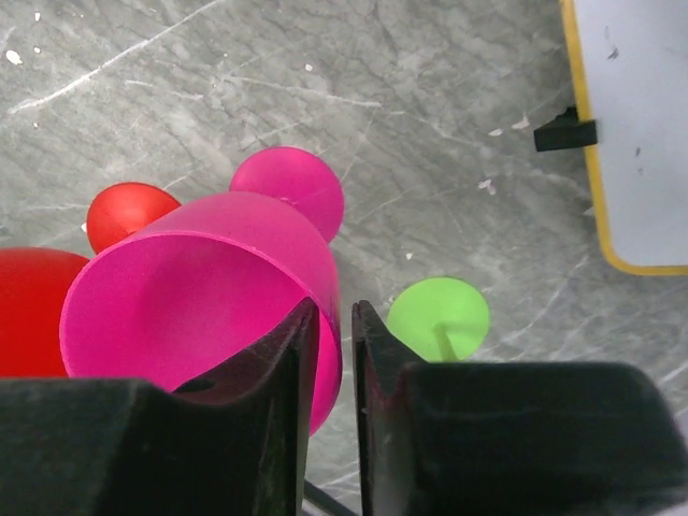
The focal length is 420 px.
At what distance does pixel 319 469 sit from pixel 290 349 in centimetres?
32.2

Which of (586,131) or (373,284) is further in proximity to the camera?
(373,284)

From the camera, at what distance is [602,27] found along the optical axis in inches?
7.97

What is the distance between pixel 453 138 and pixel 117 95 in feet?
0.667

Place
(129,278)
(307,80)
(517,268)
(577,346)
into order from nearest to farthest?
(129,278)
(307,80)
(517,268)
(577,346)

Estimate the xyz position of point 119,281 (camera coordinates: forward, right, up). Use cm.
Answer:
(14.1, -7.8, -0.9)

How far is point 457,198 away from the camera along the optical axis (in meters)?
0.272

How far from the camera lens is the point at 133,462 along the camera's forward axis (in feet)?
0.099

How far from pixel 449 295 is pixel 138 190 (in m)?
0.220

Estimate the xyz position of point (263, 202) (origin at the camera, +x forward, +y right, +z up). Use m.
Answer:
(0.148, -0.031, 0.018)

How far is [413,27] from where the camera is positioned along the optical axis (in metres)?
0.234

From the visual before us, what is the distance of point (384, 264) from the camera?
29.1 cm

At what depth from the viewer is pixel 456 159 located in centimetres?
26.2

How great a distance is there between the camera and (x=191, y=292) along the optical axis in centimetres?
18.0

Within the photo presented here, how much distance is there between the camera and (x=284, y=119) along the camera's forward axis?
0.836 ft

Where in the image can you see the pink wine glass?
(195, 291)

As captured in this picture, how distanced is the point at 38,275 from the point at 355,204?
6.76 inches
